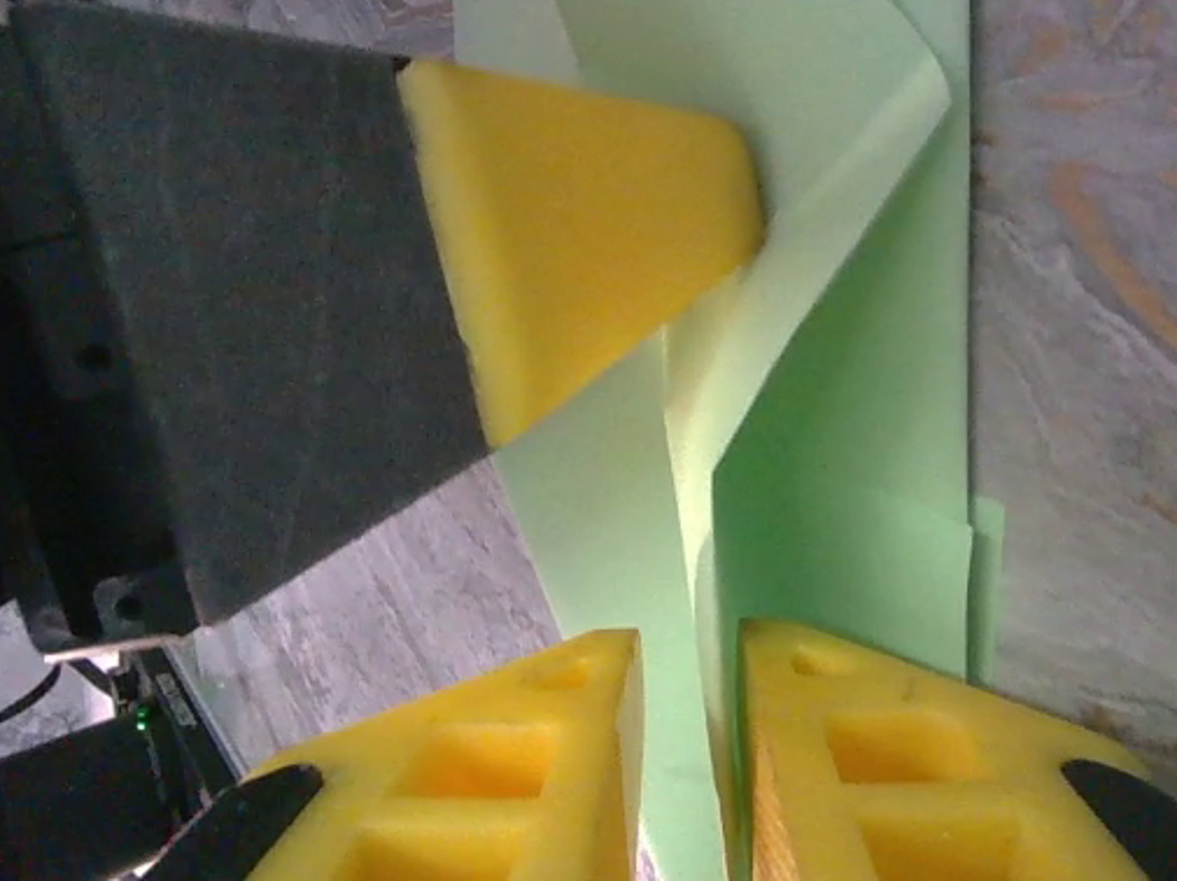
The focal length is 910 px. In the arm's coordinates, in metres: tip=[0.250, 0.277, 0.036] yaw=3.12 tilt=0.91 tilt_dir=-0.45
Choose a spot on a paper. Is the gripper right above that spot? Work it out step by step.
Paper: at (842, 369)
Going straight down, the gripper lands at: (812, 614)
Offset right in the picture ≈ 0.004 m
Offset up in the picture ≈ 0.029 m
Picture right, in the arm's axes = (cos(yaw), sin(yaw)) = (cos(3.12), sin(3.12)) = (-1.000, 0.022)
Picture up, in the arm's axes = (-sin(yaw), cos(yaw)) = (-0.022, -1.000)
Move = offset right × picture right + offset up × picture up = 0.004 × (-1.000, 0.022) + 0.029 × (-0.022, -1.000) = (-0.005, -0.029) m
Target = tip + move = (0.250, 0.277) + (-0.005, -0.029) = (0.245, 0.248) m
Distance to move = √((-0.005)² + (-0.029)²) = 0.029 m
Lined up (within 0.02 m)? 0.029 ≥ 0.02, so no
